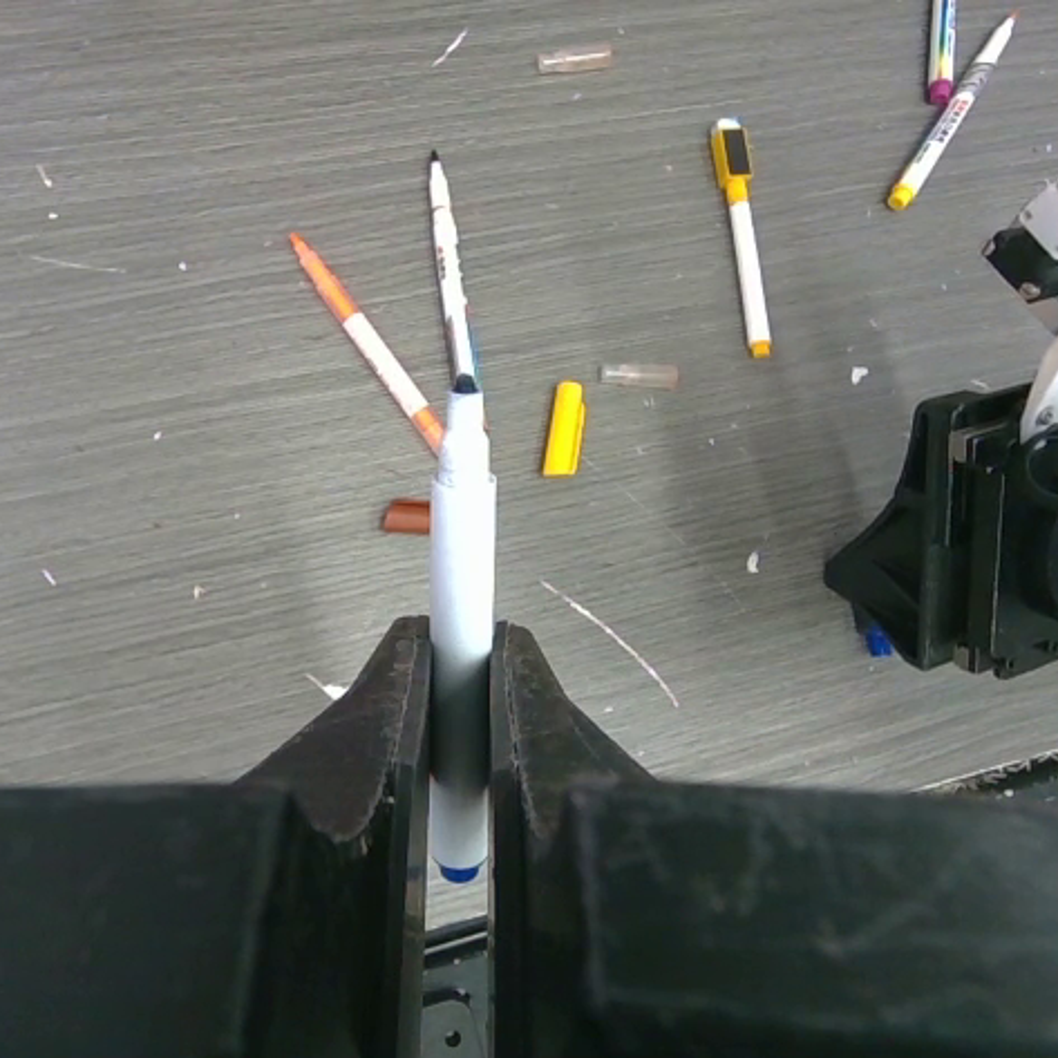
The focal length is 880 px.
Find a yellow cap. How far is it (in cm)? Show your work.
Position in the image: (567, 430)
Edges: (559, 476), (571, 381)
Span in the image = √((571 − 559)² + (476 − 381)²) = 96 px
Physical span ≈ 4.2 cm
Depth = focal length × physical span ÷ span in the image = 880 × 4.2 ÷ 96 = 38.5 cm
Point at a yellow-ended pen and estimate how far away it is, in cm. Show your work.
Position in the image: (741, 235)
Edges: (726, 119), (754, 358)
Span in the image = √((754 − 726)² + (358 − 119)²) = 241 px
Physical span ≈ 11.3 cm
Depth = focal length × physical span ÷ span in the image = 880 × 11.3 ÷ 241 = 41.3 cm
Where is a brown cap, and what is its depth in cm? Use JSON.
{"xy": [405, 517], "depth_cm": 35.6}
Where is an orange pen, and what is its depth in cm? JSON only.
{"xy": [363, 345], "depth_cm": 36.6}
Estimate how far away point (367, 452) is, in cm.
36.7
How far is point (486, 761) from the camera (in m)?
0.131
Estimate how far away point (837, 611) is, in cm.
39.3
